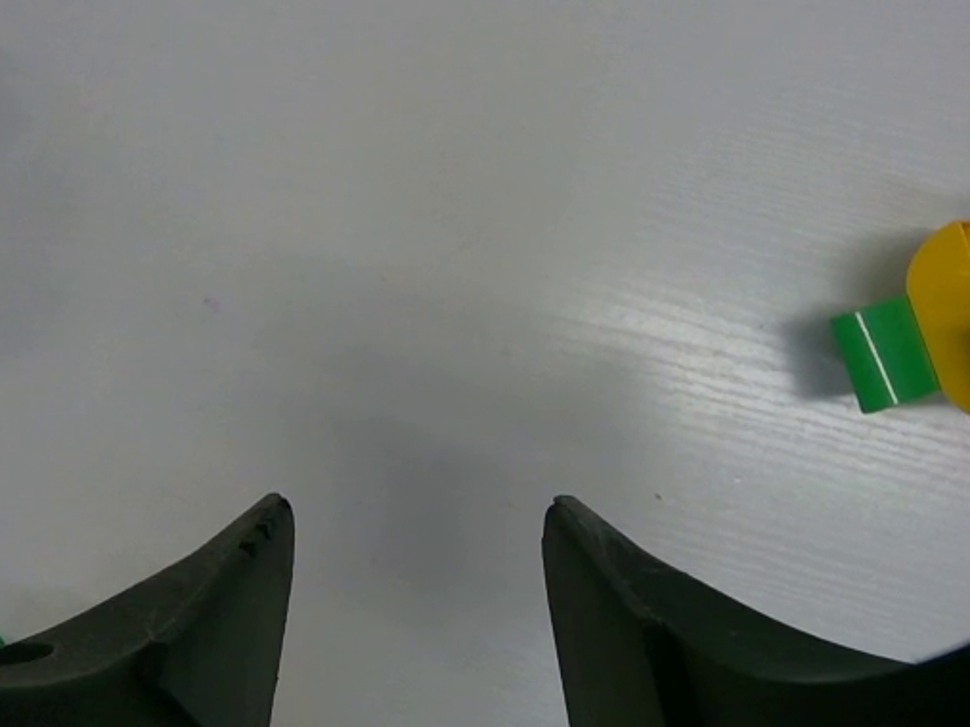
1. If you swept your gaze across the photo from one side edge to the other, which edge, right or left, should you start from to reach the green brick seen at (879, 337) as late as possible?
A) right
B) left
B
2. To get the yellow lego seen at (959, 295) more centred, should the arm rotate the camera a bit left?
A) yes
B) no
B
